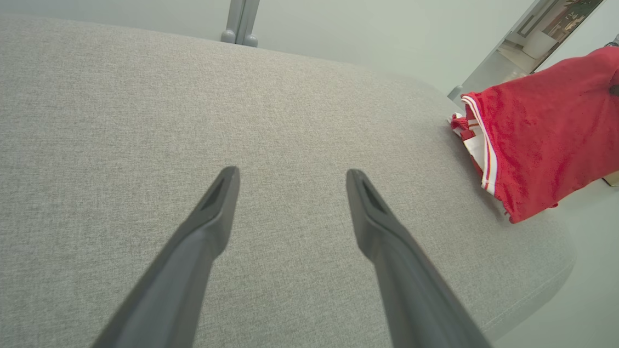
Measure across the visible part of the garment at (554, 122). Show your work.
Physical span ≈ 17.1 cm
Edge pixels: (537, 72), (577, 190)
Apparent span = √((577 - 537)² + (190 - 72)²) = 125 px
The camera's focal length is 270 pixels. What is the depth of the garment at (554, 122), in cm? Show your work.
Distance from the camera = focal length · physical span / apparent span = 270 · 17.1 / 125 = 36.9 cm
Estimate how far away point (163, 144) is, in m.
0.245
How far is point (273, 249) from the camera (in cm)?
22.0
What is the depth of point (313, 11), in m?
0.770
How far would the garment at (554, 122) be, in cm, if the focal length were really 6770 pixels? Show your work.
Distance from the camera = focal length · physical span / apparent span = 6770 · 17.1 / 125 = 926.1 cm
